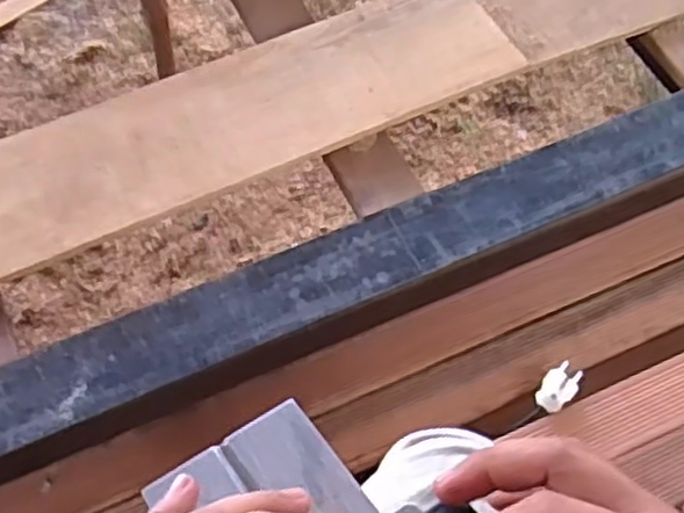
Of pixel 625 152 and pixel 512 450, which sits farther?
pixel 625 152

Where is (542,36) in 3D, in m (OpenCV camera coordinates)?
(0.279, -0.306, 1.099)

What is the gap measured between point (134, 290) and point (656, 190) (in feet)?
4.17

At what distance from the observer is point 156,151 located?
0.98 meters

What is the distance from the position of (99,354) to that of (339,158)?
376mm

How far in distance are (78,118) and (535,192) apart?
1.916ft

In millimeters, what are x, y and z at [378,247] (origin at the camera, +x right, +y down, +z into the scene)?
(43, -10, 942)

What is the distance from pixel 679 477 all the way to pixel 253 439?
2.230 ft

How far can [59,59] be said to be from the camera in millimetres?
2330

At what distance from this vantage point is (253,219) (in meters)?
2.04

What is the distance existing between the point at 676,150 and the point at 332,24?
0.49 meters

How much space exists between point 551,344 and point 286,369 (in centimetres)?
31.4

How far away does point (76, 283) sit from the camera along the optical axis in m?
1.94

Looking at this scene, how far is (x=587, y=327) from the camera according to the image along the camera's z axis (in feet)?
3.12

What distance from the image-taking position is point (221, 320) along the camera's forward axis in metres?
0.90

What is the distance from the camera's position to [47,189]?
0.96 m

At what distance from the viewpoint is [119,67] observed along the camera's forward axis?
2.32m

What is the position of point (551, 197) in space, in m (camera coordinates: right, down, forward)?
(0.258, -0.072, 0.976)

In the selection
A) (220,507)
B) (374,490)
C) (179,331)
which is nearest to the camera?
(220,507)

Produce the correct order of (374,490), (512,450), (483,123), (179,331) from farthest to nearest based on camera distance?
(483,123)
(179,331)
(374,490)
(512,450)

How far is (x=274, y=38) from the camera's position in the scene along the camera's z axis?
1090mm

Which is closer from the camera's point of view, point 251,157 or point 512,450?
point 512,450

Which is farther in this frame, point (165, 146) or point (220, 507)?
point (165, 146)
